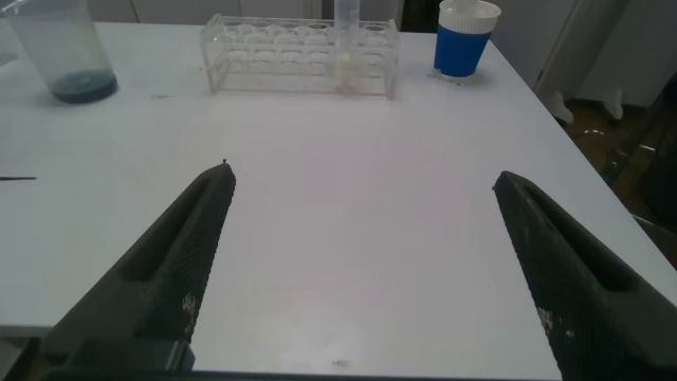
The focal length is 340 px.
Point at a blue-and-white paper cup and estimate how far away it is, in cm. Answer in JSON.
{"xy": [469, 16], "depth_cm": 42.0}
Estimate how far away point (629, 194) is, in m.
1.28
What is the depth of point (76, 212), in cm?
29.5
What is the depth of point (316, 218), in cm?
29.6
